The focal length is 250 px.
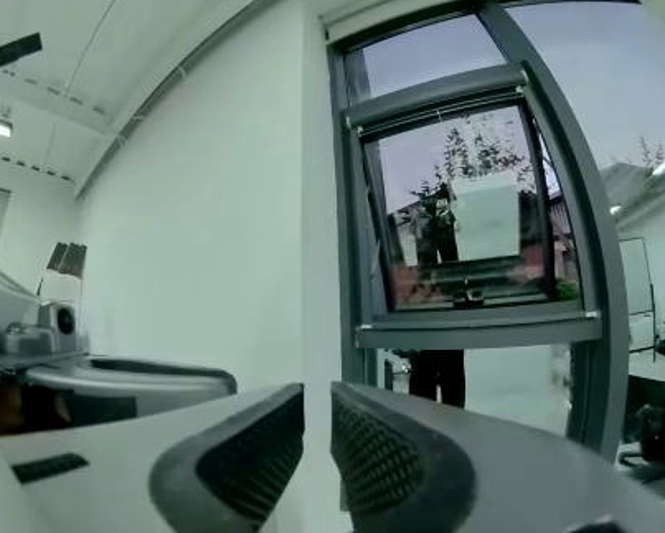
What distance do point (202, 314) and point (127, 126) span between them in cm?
216.3

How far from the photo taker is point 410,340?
783mm

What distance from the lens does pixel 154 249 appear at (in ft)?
3.376

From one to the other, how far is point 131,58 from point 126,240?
4.540ft

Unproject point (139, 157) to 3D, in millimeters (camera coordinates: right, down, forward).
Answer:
(-1334, -762, 1364)

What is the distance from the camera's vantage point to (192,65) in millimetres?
1307

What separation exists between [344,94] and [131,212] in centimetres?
141.4

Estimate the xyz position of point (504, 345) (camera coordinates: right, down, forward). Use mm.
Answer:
(523, 240, 670)

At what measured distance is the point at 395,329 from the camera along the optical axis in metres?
0.805

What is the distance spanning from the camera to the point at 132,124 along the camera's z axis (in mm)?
1643

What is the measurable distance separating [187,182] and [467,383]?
1390 mm

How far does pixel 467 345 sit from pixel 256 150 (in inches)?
37.45

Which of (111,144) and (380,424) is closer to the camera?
(380,424)

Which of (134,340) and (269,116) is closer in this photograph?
(269,116)

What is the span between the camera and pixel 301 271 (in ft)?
2.112

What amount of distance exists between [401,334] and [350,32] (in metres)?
1.456

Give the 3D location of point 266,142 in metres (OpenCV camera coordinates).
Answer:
(-0.223, -0.428, 0.787)

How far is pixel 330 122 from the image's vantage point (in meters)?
0.946

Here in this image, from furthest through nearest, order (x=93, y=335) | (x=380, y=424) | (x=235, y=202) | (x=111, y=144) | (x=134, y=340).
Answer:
(x=111, y=144) → (x=93, y=335) → (x=134, y=340) → (x=235, y=202) → (x=380, y=424)

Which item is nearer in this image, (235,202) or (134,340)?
(235,202)

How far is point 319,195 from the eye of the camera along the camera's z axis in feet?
2.547

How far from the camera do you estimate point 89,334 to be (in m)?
1.413

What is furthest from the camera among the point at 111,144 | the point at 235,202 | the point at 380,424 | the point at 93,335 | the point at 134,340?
the point at 111,144
